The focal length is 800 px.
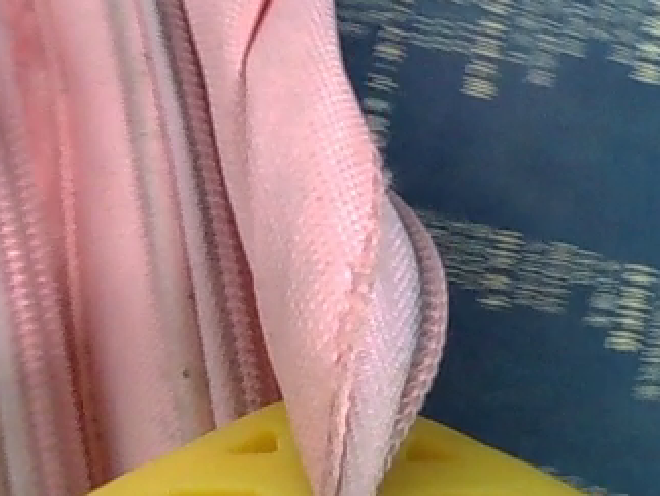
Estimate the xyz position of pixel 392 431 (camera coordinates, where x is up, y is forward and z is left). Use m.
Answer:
(-0.016, 0.071, -0.005)

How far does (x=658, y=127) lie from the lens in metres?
0.095

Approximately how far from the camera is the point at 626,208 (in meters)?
0.097

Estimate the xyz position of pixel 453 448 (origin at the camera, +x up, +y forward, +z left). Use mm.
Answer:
(-20, 84, -13)

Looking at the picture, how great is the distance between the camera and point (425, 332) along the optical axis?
0.242 ft

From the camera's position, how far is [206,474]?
76mm

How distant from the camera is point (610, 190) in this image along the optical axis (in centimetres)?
9.7

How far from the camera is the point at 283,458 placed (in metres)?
0.078

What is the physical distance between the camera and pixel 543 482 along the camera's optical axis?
0.076 meters

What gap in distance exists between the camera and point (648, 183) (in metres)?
0.096

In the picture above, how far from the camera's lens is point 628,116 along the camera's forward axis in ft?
0.314
